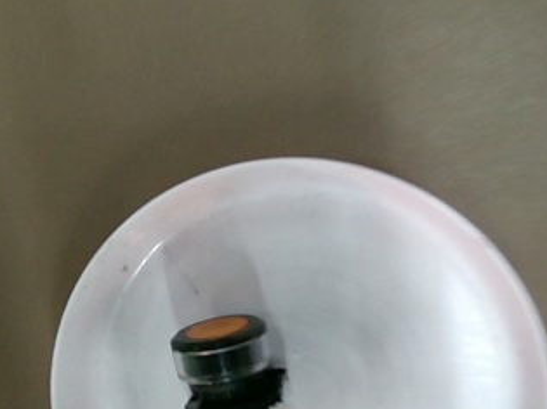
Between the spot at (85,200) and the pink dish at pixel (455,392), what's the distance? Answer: The distance is about 15.7 centimetres.
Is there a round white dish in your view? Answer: Yes, there is.
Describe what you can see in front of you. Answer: A round, whitish dish with a faint pink tint sits on a plain brown surface. In the lower part of the view is a dark object with a clear or silvery band and an orange circle on its black-rimmed top. The image is a little blurry, and the dish is cut off at the bottom.
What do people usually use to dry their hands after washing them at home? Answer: A hand towel.
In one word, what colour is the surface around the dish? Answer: Brown
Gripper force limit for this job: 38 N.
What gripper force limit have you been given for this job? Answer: The gripper force limit is 38 N.
